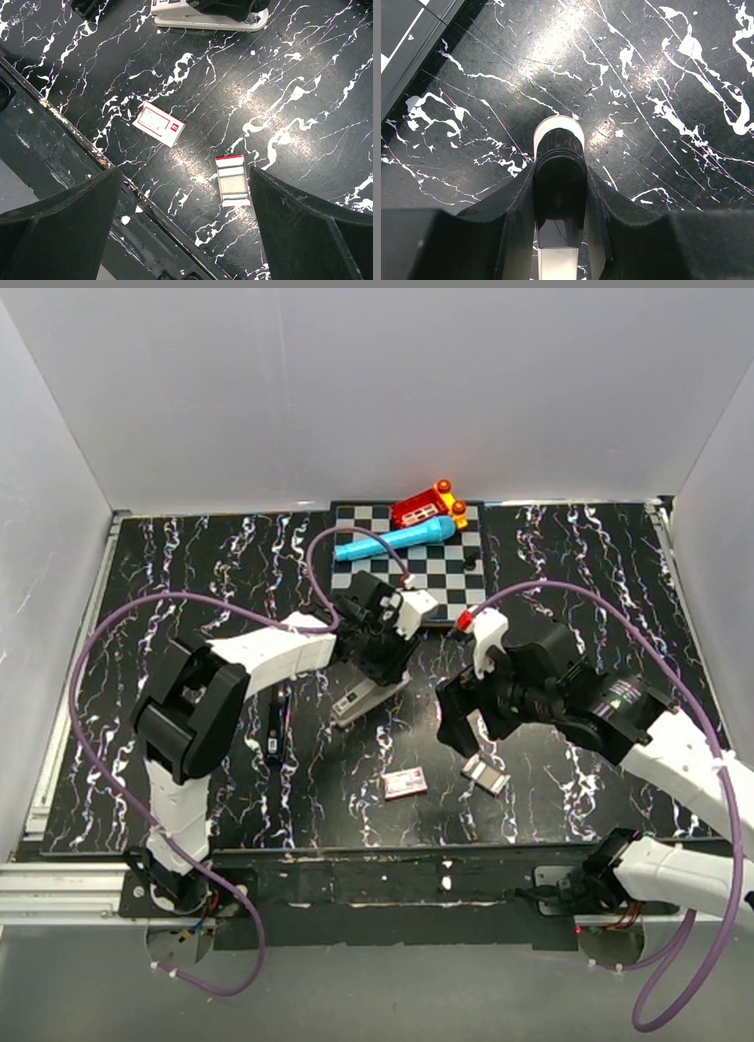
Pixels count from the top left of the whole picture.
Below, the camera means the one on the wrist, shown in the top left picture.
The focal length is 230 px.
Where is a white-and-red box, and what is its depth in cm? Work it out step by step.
Pixel: (159, 123)
Endpoints: (140, 113), (179, 136)
Span in the image = sqrt((179 - 140)^2 + (136 - 113)^2) = 45 px
True span: about 6.6 cm
Depth = focal length * true span / span in the image = 230 * 6.6 / 45 = 33.7 cm
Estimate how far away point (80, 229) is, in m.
0.094
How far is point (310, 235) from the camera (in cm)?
7.7
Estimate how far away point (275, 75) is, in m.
0.304
